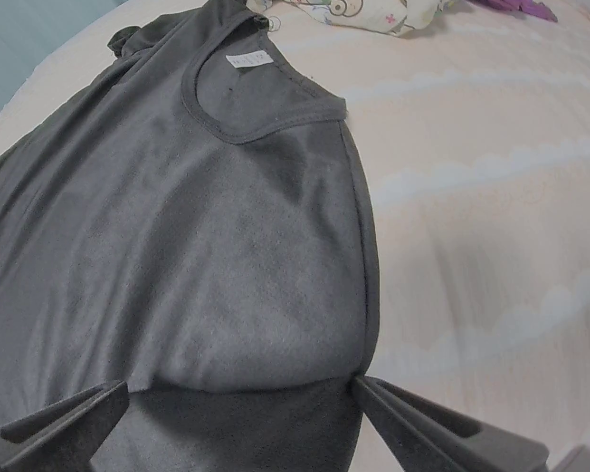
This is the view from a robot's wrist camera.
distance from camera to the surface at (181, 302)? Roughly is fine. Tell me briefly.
From the lens, the surface at (181, 302) is about 0.10 m away.
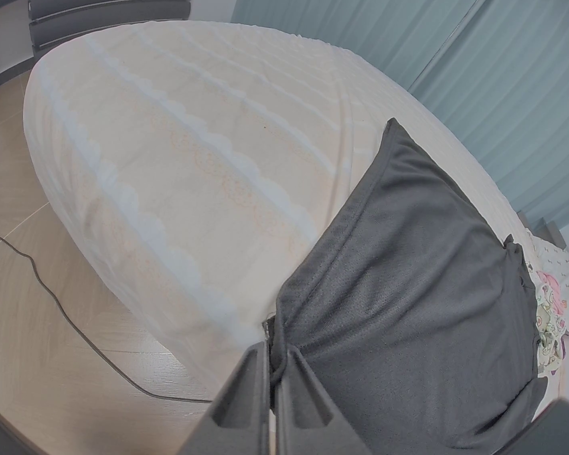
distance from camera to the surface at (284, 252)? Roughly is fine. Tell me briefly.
From the lens, the surface at (284, 252) is about 0.12 m away.
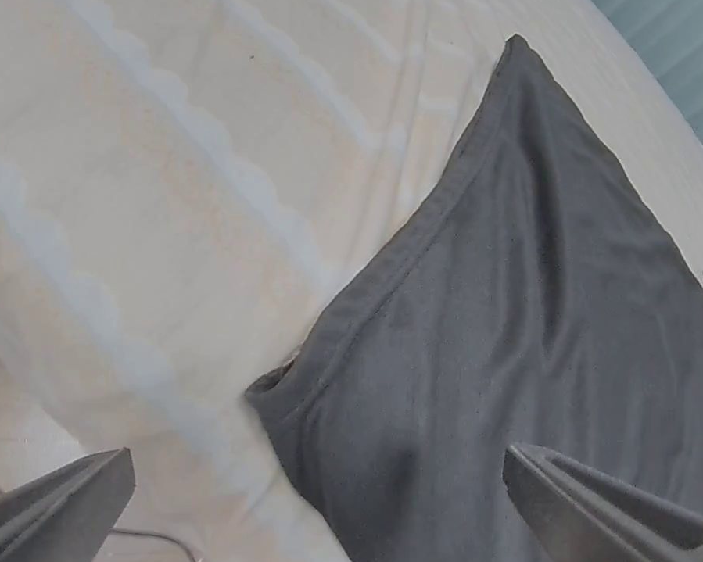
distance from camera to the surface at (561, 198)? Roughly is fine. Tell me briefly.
From the lens, the surface at (561, 198) is about 0.27 m away.
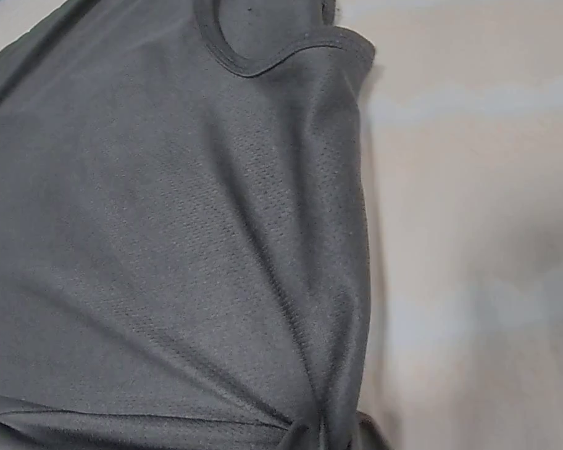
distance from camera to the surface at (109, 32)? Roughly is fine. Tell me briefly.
From the lens, the surface at (109, 32) is about 0.20 m away.
